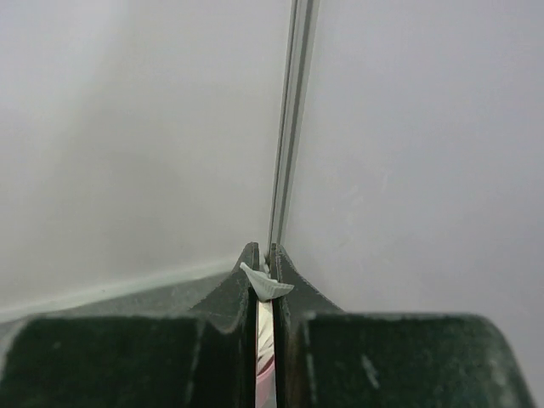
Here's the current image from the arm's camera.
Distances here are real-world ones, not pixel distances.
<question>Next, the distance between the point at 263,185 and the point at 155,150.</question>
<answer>9.2 in.</answer>
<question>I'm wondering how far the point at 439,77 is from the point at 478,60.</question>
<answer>1.5 in.</answer>
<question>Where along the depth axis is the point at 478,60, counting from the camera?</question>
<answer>11.0 in.</answer>
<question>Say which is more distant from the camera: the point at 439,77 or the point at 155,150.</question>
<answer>The point at 155,150.</answer>
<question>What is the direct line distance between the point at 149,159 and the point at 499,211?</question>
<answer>19.9 in.</answer>
